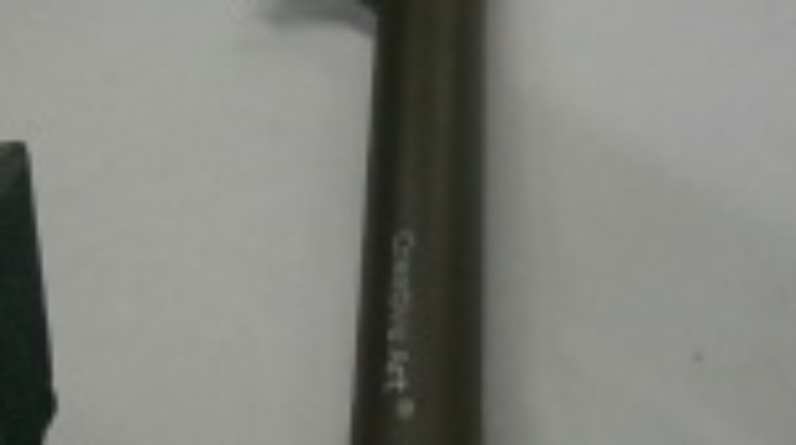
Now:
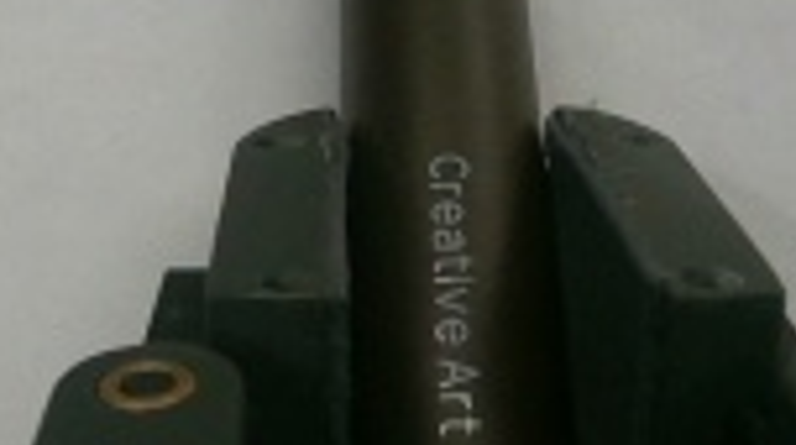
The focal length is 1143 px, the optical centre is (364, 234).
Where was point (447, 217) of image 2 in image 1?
[400, 270]
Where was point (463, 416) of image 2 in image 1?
[398, 380]
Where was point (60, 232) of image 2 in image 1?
[222, 282]
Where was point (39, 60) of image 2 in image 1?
[211, 175]
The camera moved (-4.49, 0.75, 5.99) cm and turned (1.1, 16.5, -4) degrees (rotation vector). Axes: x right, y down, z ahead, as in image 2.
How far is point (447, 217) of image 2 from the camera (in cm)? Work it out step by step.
Match in image 1: (400, 270)
Lens distortion: small
With the camera's turn undone = (400, 270) rotated by (-1.1, -16.5, 4) degrees = (61, 284)
Parallax in x = 61 - 447 = -386 px
Pixels from centre = 61 - 364 = -303 px
Depth = (focal length * move right - pixels from centre * move ahead) / parallax = (1143 * (-4.49) - (-303) * 5.99) / (-386) = (-5132.07 - (-1814.97)) / (-386) = -3317.1 / (-386) = 8.6 cm
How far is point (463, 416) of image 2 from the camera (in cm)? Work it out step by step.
Match in image 1: (398, 380)
Lens distortion: small
With the camera's turn undone = (398, 380) rotated by (-1.1, -16.5, 4) degrees = (50, 398)
Parallax in x = 50 - 463 = -413 px
Pixels from centre = 50 - 364 = -314 px
Depth = (focal length * move right - pixels from centre * move ahead) / parallax = (1143 * (-4.49) - (-314) * 5.99) / (-413) = (-5132.07 - (-1880.86)) / (-413) = -3251.21 / (-413) = 7.9 cm
